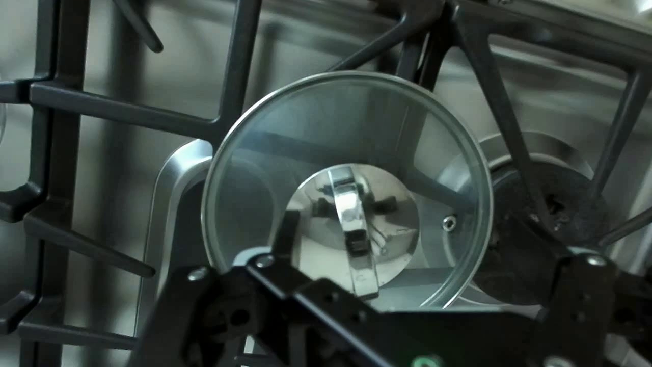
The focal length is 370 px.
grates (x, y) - (128, 113)
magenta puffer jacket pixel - Not found
